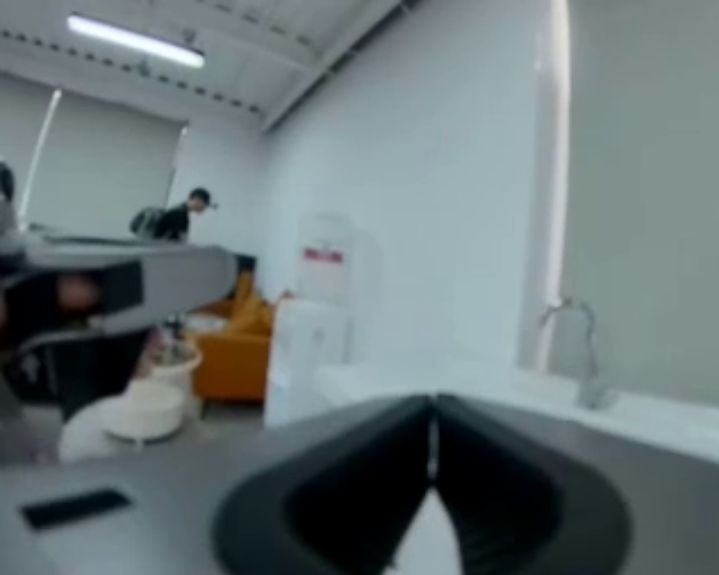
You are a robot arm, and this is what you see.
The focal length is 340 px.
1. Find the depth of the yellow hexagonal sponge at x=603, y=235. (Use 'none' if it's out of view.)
none
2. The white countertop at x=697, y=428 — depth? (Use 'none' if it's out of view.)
Looks like 0.50 m.
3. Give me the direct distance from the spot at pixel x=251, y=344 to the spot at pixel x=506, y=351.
Approximately 1.63 m.
